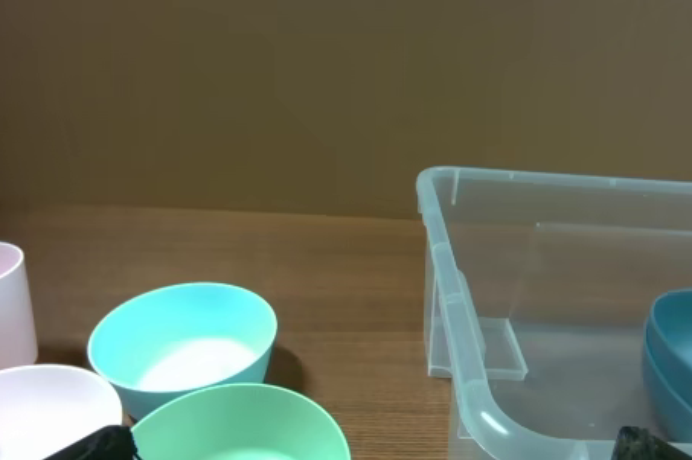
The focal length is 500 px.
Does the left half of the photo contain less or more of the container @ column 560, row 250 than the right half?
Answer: Less
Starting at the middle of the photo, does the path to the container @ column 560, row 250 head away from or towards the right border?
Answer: Towards
